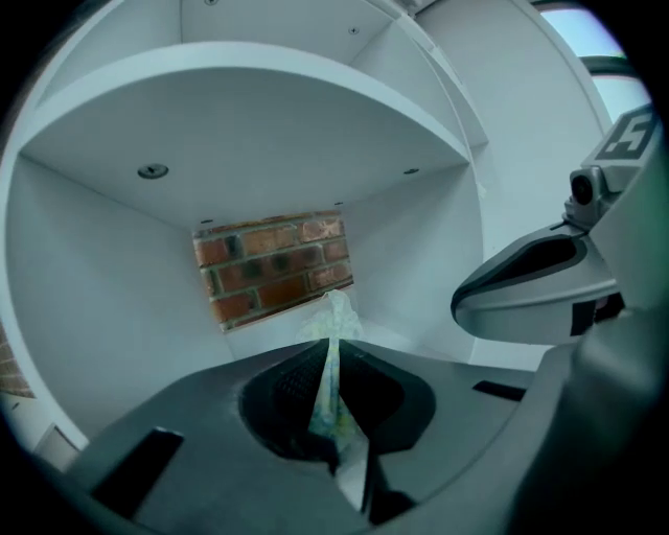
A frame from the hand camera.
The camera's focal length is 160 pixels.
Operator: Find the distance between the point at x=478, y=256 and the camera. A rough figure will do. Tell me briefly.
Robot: The point at x=478, y=256 sits about 13 cm away.
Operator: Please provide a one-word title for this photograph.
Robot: Shelving
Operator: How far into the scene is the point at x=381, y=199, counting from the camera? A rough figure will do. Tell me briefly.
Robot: Approximately 21 cm.
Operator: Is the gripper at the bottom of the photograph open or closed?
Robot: The gripper appears to be closed on a piece of thin, pale material.
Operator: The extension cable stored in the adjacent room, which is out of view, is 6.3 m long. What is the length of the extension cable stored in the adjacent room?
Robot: The extension cable is 6.3 m long.
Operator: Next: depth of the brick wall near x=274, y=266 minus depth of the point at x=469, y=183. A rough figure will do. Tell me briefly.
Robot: That's about 22 cm.
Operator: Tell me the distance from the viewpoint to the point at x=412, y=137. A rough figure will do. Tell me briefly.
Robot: Around 7 cm.
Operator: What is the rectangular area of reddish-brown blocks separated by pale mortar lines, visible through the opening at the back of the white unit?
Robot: A brick wall
